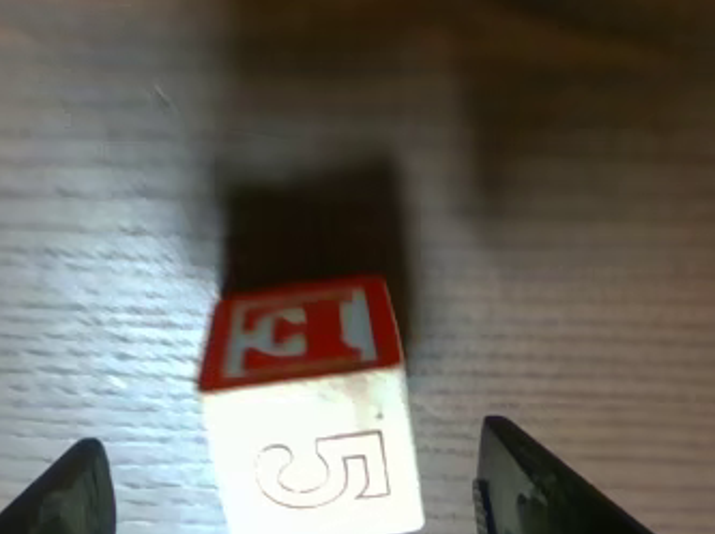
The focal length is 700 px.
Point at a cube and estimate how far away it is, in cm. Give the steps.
Location: (310, 417)
Edge pixels: (207, 427), (405, 402)
Size in pixels = sqrt((405 - 207)^2 + (427 - 402)^2) = 200 px
Real size ≈ 2.8 cm
Distance = focal length * real size / size in pixels = 700 * 2.8 / 200 = 9.8 cm
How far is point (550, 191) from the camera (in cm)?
11.7
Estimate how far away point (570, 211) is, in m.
0.118
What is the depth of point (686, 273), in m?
0.122
